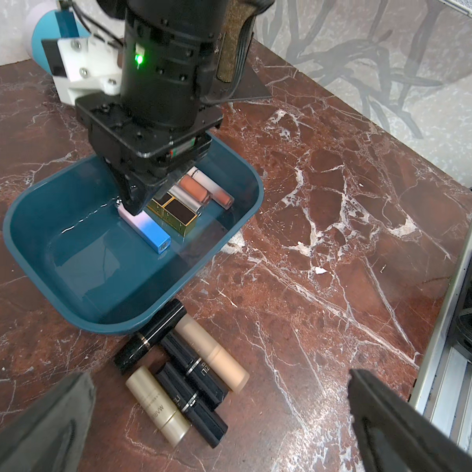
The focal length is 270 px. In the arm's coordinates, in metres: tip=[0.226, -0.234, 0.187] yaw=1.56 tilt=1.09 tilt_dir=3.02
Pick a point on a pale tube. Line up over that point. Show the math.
Pale tube: pixel (208, 348)
Going straight down, the gripper lands at: (179, 411)
Error right in the image ~ 0.024 m
Error up in the image ~ 0.049 m
Image right, in the arm's axes = (cos(yaw), sin(yaw)) = (cos(1.56), sin(1.56)) = (0.011, 1.000)
Image up, in the arm's axes = (-sin(yaw), cos(yaw)) = (-1.000, 0.011)
Move = error right * image right + error up * image up = 0.024 * (0.011, 1.000) + 0.049 * (-1.000, 0.011) = (-0.049, 0.025) m
Goal = tip + move = (0.226, -0.234) + (-0.049, 0.025) = (0.177, -0.209) m
Distance to move = sqrt((-0.049)**2 + 0.025**2) = 0.055 m
Already lined up (within 0.02 m)? 0.055 >= 0.02, so no
